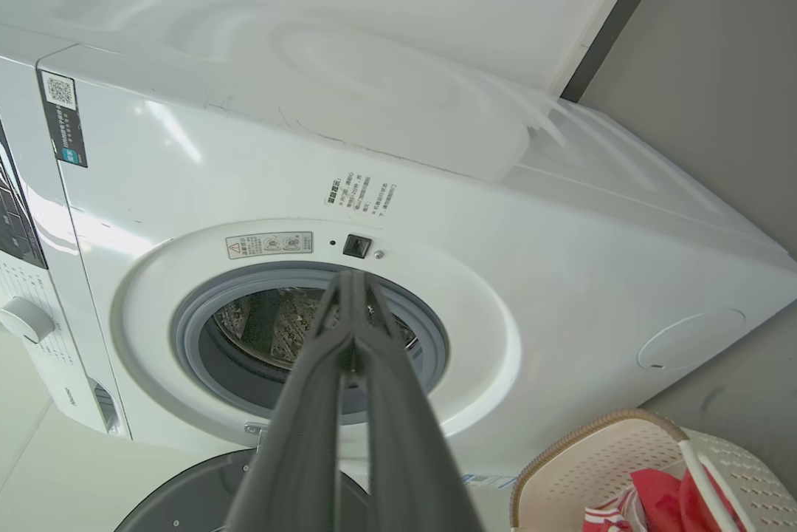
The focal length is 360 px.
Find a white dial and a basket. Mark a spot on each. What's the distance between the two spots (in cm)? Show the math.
White dial: pixel (23, 318), depth ≈ 38.1 cm
Basket: pixel (631, 440), depth ≈ 41.8 cm
Offset across the image ≈ 70.5 cm
Depth offset = 41.8 - 38.1 = 3.7 cm
Total distance = sqrt(offset across the image^2 + depth offset^2) = sqrt(70.5^2 + 3.7^2) = 70.6 cm
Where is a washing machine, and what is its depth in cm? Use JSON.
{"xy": [211, 152], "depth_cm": 25.9}
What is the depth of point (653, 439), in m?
0.407
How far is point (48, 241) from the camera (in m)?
0.320
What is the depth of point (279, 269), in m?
0.359
